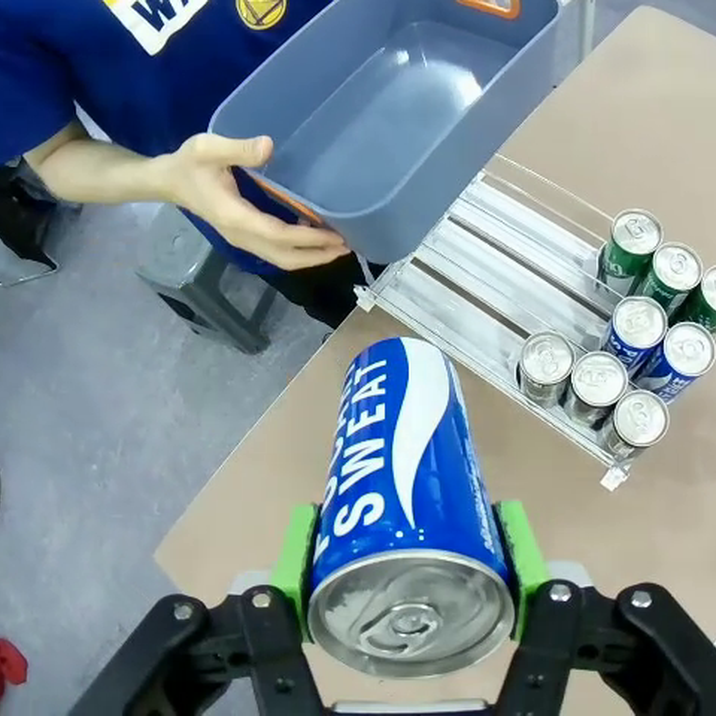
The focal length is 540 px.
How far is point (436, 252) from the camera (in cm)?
66.8
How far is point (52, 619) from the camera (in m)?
1.512
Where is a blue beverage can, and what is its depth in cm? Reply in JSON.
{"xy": [410, 600], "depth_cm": 11.2}
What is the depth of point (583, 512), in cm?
55.6
